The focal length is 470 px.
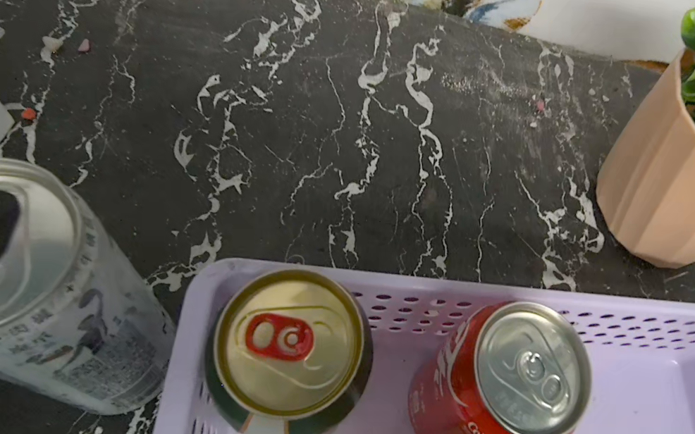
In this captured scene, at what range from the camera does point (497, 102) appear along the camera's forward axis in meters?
0.405

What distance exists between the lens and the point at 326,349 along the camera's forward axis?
187 mm

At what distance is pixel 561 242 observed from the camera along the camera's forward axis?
347 mm

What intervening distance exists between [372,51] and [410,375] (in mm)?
258

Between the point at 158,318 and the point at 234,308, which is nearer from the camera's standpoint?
the point at 234,308

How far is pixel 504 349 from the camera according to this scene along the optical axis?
192 millimetres

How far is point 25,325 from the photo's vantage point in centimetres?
16.0

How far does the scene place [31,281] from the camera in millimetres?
163

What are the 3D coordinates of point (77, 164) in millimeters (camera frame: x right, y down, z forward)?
(-165, -31, 345)

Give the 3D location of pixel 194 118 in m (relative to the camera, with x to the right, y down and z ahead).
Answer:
(-0.103, -0.065, 0.369)

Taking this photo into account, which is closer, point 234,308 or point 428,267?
point 234,308

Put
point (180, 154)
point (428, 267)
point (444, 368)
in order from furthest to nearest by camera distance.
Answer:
point (180, 154)
point (428, 267)
point (444, 368)

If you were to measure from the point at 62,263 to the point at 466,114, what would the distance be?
1.021 feet

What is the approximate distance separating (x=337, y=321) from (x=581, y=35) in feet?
1.405

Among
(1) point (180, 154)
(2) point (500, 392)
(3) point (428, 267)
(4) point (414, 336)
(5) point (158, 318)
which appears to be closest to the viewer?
(2) point (500, 392)

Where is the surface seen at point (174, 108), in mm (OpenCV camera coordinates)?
(-116, -72, 371)

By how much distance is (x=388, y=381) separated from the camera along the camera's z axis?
0.960ft

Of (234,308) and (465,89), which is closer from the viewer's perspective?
(234,308)

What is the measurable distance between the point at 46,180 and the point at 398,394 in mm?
205

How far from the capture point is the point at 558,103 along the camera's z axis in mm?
412

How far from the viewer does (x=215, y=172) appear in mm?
350

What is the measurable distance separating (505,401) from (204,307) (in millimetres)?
135

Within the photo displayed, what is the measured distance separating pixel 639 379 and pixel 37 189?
0.351m
